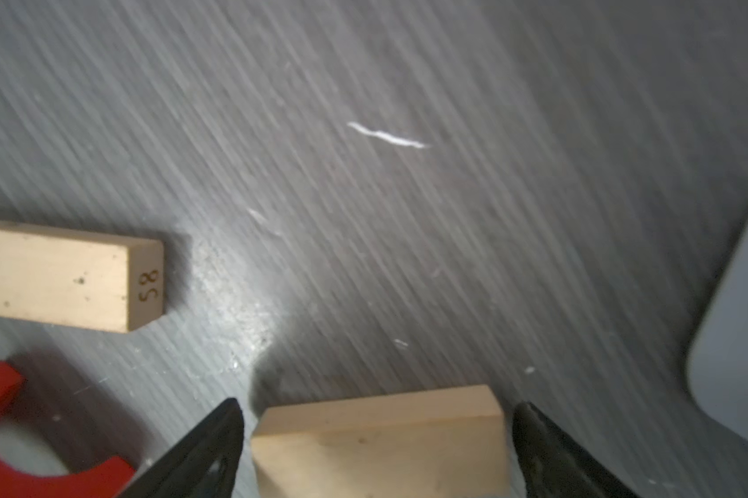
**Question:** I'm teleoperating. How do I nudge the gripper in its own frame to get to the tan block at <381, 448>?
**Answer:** 0.1 cm right, 0.2 cm down and 0.8 cm back

